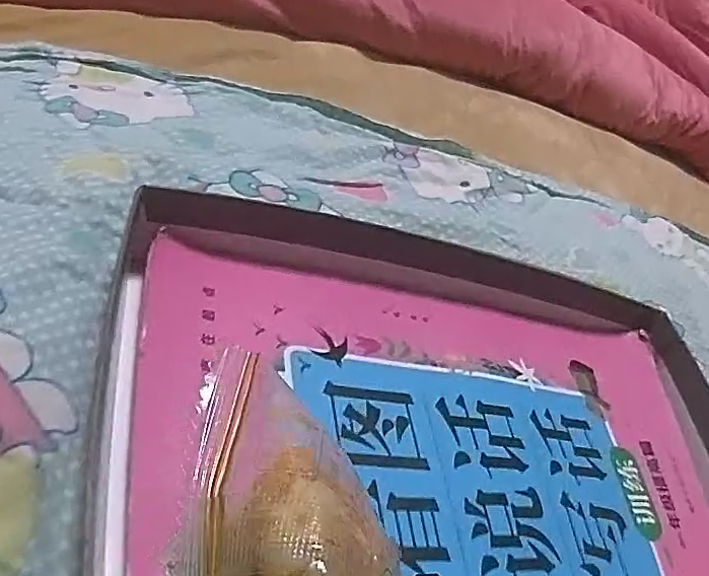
As far as I can tell, the spot at (241, 22) is 0.503 metres from the camera.
In this photo, of the spot at (39, 201) and the spot at (126, 267), the one closer to the camera is the spot at (126, 267).
Between the spot at (74, 132) and the spot at (445, 31), the more distant from the lens is the spot at (445, 31).
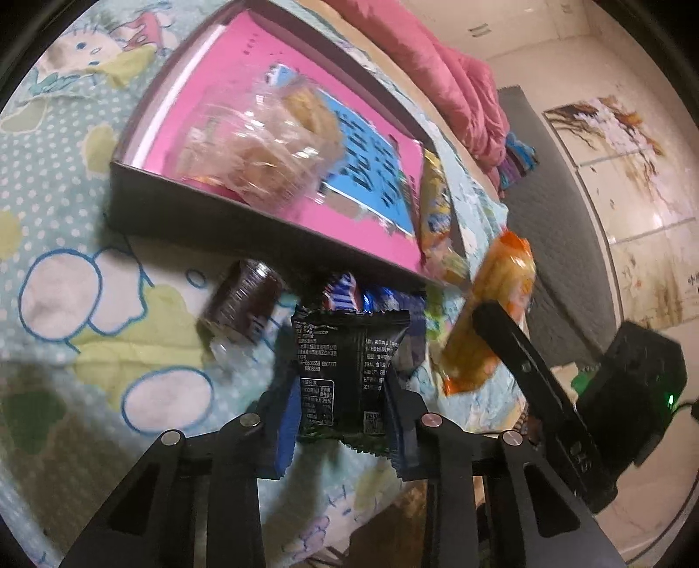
As far as I can tell, the spot at (524, 353) is 0.109 metres from the camera.
In this photo, of the spot at (561, 420) and the spot at (511, 122), the one closer to the camera is the spot at (561, 420).
Between the spot at (396, 346) and the spot at (226, 106), the more distant from the lens is the spot at (396, 346).
